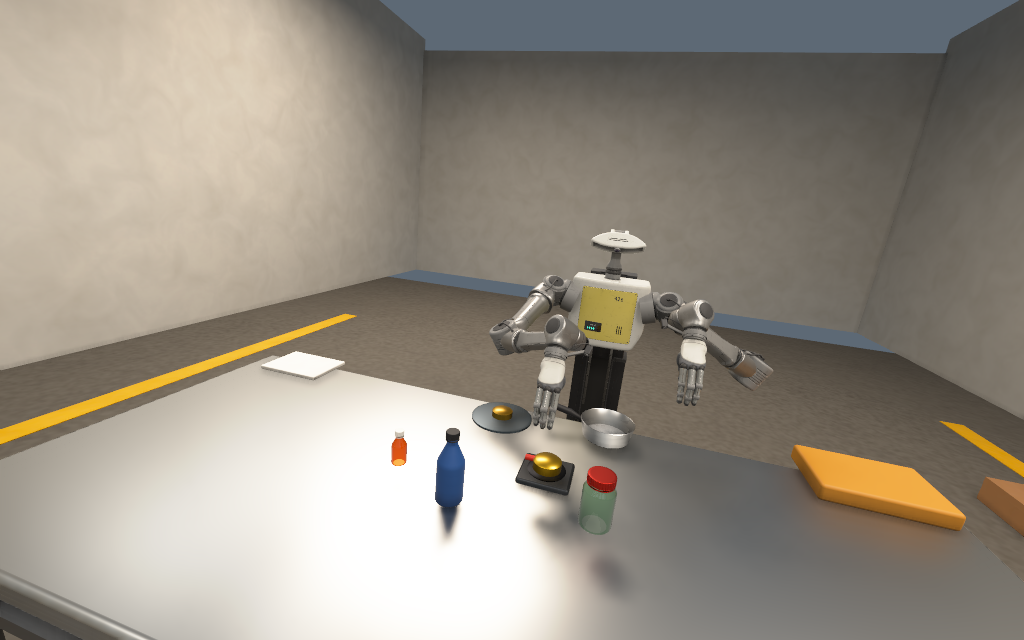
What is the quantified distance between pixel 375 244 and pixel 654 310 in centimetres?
666.7

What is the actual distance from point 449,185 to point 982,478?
26.574 ft

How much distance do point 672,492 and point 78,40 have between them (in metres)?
5.060

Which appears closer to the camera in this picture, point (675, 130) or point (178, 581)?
point (178, 581)

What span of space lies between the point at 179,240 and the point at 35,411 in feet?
6.883

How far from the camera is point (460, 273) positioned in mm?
8808

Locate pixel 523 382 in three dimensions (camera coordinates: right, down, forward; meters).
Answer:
(0.104, 0.567, 3.796)

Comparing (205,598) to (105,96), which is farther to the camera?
(105,96)

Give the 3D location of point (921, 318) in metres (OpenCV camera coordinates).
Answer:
(5.518, -0.020, 5.640)

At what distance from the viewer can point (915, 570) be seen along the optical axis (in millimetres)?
917

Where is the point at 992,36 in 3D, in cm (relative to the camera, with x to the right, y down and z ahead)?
(599.8, -353.9, 522.5)

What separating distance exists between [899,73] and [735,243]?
3146 millimetres

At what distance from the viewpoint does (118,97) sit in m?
3.533

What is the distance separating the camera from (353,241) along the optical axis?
22.471ft

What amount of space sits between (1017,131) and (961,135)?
0.914 metres

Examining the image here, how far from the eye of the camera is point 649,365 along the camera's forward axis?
14.931 feet

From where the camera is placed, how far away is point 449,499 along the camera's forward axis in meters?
0.959

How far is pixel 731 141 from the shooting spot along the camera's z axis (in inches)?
273.49

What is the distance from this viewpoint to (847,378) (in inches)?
187.16

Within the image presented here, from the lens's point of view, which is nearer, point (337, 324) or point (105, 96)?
point (105, 96)

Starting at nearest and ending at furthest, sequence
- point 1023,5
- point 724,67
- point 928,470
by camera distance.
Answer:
point 928,470
point 1023,5
point 724,67

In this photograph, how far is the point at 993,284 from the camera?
4.632m

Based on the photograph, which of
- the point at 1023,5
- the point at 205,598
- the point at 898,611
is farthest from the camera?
the point at 1023,5
